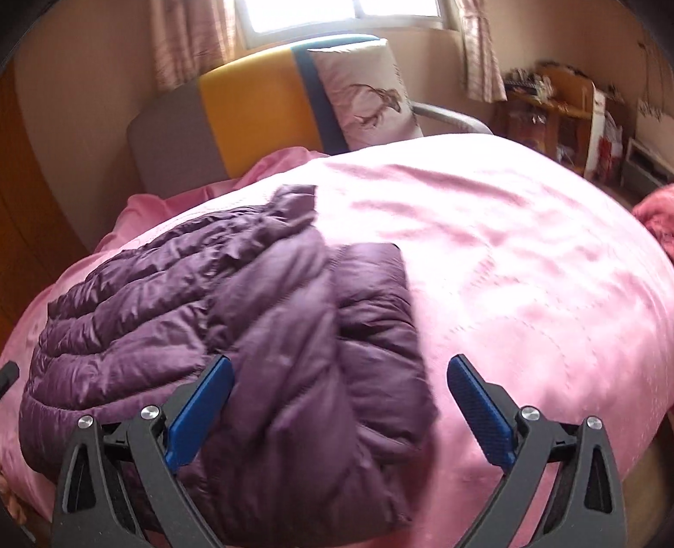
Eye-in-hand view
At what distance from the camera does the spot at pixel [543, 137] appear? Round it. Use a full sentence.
From the viewpoint of this photo, the spot at pixel [543, 137] is 110 centimeters away.

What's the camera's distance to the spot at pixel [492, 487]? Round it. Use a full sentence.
The depth of the spot at pixel [492, 487] is 9 centimeters.

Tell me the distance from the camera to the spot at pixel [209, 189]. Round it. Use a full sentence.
The distance between the lens and the spot at pixel [209, 189] is 92 centimeters.

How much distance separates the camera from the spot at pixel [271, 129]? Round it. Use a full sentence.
The distance between the lens and the spot at pixel [271, 129] is 89 centimeters.

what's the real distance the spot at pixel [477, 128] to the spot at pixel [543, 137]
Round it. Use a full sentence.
The segment joining the spot at pixel [477, 128] and the spot at pixel [543, 137] has a length of 102 centimeters.

